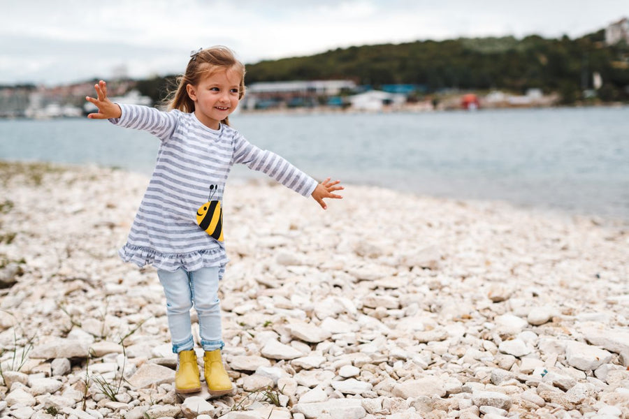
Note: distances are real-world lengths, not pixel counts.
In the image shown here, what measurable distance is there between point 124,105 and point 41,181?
1285 cm

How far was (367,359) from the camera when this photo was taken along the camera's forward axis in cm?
344

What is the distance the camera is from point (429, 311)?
4375 millimetres

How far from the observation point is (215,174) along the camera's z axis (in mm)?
3078

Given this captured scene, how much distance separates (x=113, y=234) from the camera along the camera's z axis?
23.4 feet

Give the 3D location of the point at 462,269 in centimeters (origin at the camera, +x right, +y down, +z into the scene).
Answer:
(154, 62, 543)

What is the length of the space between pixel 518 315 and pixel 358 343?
138 cm

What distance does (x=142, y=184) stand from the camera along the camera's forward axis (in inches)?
531

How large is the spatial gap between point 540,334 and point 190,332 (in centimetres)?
246

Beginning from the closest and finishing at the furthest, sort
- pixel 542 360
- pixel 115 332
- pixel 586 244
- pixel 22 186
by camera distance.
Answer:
pixel 542 360 < pixel 115 332 < pixel 586 244 < pixel 22 186

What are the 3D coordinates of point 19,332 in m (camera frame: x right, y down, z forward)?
(-2.31, 0.96, 4.08)

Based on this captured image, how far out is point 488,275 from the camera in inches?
206

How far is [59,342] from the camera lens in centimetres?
362

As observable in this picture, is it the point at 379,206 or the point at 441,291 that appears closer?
the point at 441,291

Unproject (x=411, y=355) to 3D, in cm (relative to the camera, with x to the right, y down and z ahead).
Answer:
(65, 97, 348)

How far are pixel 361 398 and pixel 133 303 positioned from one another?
251 cm

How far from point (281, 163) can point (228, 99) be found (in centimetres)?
52

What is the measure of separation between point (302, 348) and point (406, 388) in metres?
0.98

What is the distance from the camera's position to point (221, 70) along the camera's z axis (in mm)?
2994

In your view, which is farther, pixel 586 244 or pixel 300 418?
pixel 586 244

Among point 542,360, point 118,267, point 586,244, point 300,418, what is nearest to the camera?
point 300,418

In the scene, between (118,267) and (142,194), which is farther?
(142,194)

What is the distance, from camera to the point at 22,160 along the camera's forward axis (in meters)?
24.2
